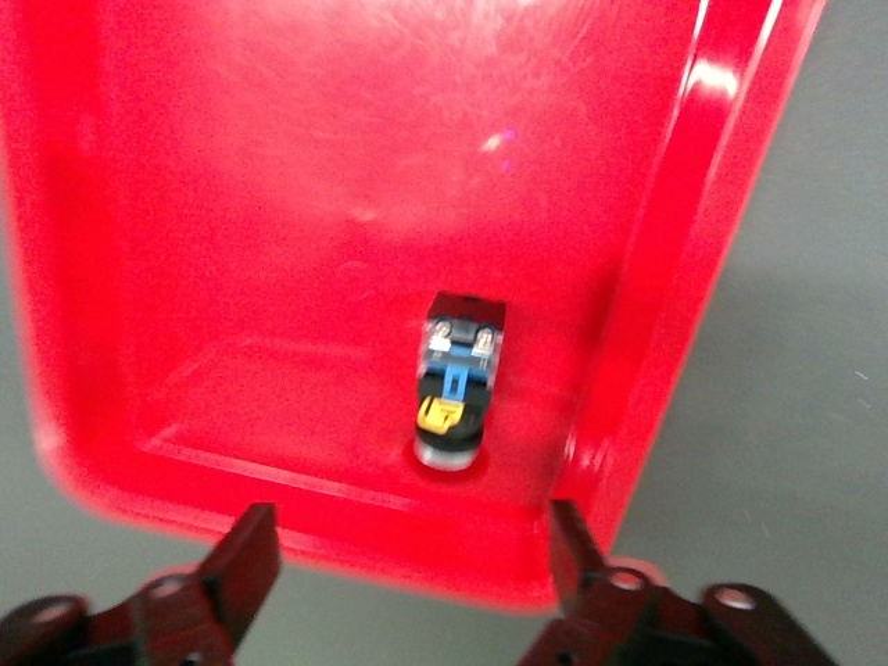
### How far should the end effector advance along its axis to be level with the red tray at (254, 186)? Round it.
6 cm

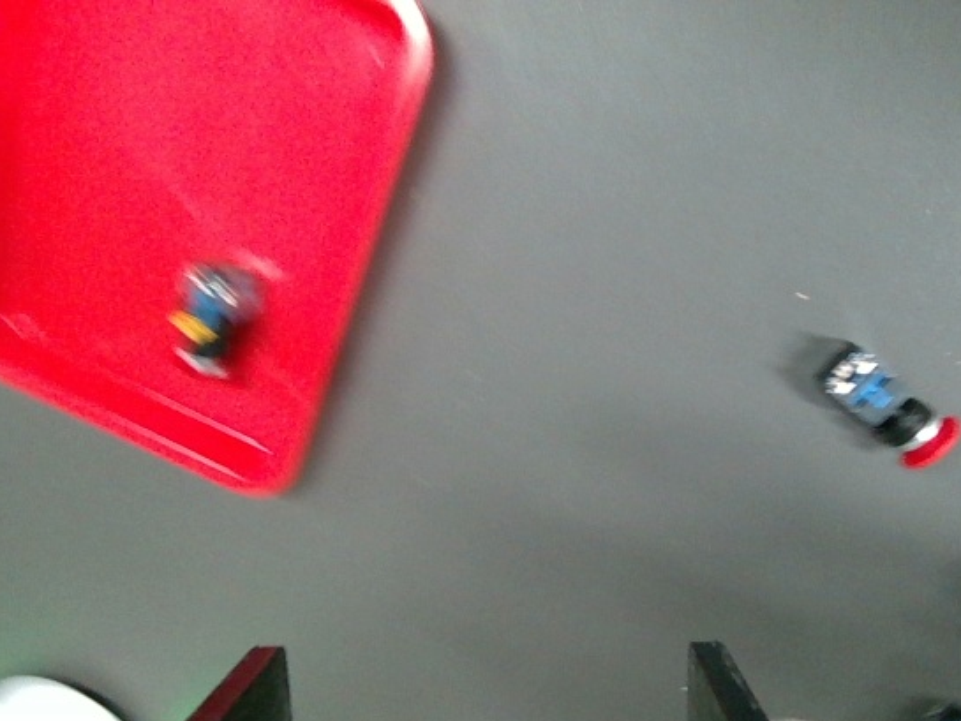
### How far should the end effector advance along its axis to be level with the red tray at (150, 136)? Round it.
29 cm

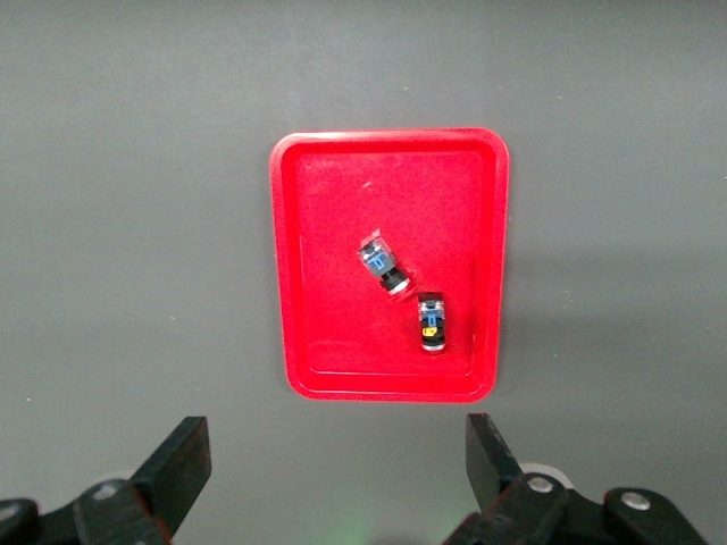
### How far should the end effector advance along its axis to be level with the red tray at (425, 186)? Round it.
36 cm

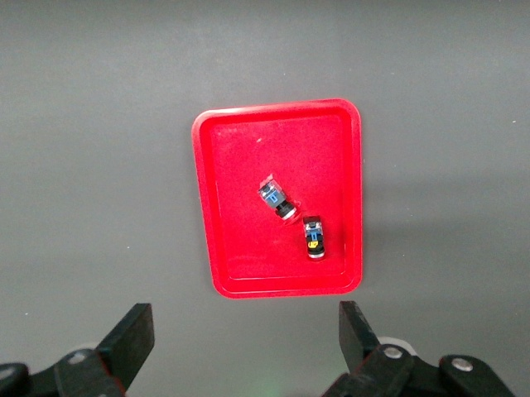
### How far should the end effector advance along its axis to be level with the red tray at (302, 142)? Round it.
38 cm

